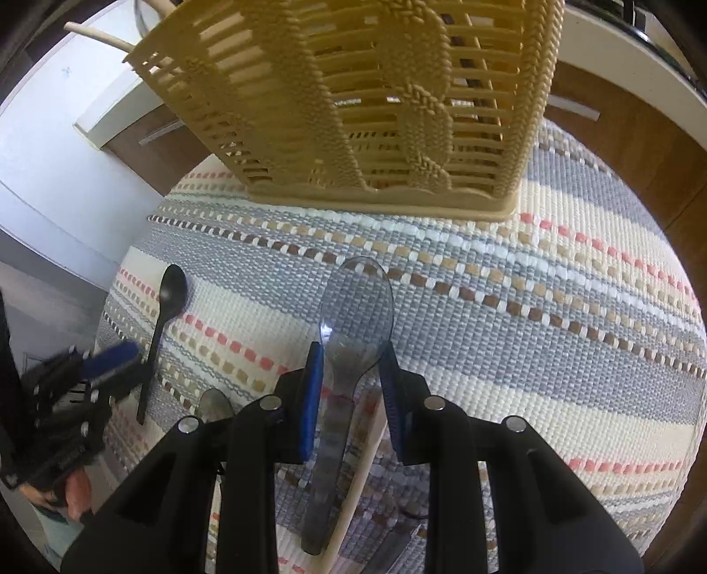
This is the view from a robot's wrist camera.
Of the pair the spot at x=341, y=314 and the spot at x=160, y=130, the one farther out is the spot at x=160, y=130.
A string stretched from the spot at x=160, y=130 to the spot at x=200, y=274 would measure 12.3 inches.
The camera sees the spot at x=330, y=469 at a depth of 4.3 inches.
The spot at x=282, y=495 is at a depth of 4.6 inches.
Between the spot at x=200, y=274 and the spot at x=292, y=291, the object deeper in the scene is the spot at x=200, y=274.
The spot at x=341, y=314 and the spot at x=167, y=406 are 6.2 inches apart.
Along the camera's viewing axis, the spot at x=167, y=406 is 6.2 inches out.
